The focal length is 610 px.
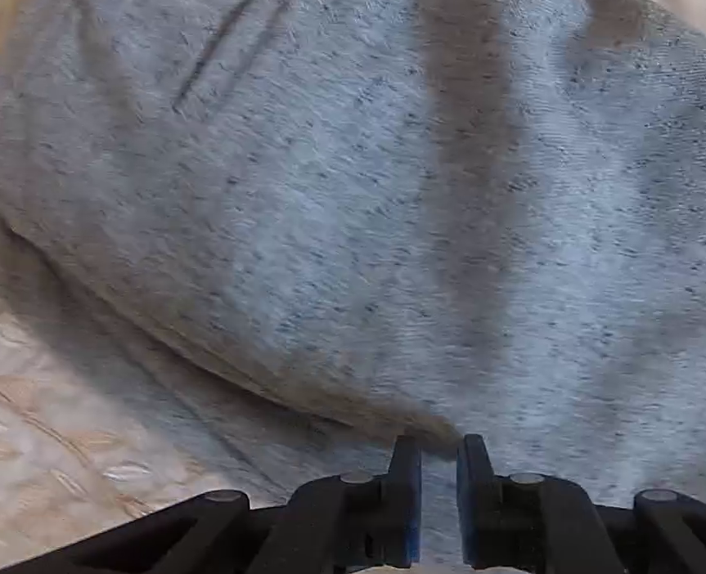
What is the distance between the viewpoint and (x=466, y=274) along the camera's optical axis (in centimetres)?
18.0

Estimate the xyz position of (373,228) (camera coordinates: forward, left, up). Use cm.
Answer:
(18.2, -0.6, 1.8)

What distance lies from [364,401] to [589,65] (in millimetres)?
134

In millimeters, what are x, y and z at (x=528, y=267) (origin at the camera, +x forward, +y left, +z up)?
(180, -53, 6)

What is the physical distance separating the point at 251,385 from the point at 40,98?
0.132 meters

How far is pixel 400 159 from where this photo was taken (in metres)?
0.188

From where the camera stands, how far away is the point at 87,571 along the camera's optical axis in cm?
6.7

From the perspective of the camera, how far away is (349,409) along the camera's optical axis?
173mm

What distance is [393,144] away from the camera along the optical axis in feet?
0.618

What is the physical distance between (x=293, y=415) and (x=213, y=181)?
0.075m

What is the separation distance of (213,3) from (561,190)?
0.470ft

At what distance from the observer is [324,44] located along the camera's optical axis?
20.0cm

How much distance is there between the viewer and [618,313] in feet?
0.605

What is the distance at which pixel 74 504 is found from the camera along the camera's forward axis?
0.178 m

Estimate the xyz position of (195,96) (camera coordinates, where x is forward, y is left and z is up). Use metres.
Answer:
(0.195, 0.055, 0.064)

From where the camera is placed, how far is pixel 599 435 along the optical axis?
0.180 metres

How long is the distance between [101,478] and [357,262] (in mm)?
109

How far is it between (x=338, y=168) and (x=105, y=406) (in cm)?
10.7
